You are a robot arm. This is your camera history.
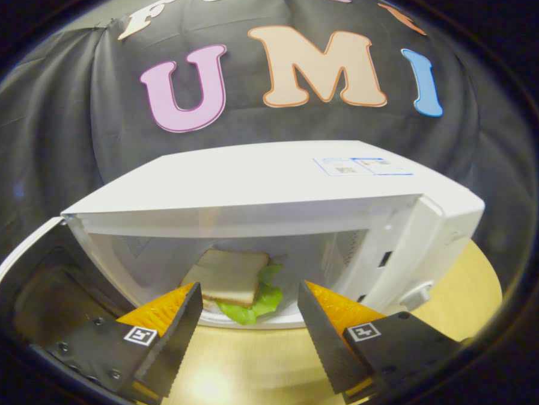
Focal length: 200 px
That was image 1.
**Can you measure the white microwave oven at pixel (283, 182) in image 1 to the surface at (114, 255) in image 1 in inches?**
8.9 inches

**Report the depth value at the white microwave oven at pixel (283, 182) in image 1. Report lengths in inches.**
5.5 inches

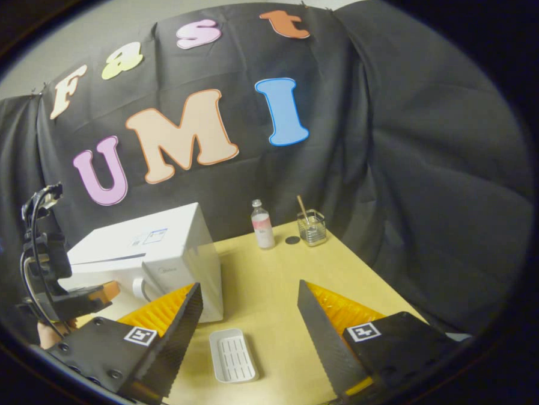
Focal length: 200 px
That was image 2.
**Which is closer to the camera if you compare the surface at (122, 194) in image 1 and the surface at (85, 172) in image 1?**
The surface at (122, 194) in image 1

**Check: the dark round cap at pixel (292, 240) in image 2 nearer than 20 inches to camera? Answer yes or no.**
No

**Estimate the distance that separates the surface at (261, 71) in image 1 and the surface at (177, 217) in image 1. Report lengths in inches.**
19.4 inches

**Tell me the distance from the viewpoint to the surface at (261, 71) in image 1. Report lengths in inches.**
15.8 inches

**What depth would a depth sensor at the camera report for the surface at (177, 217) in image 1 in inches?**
4.7 inches

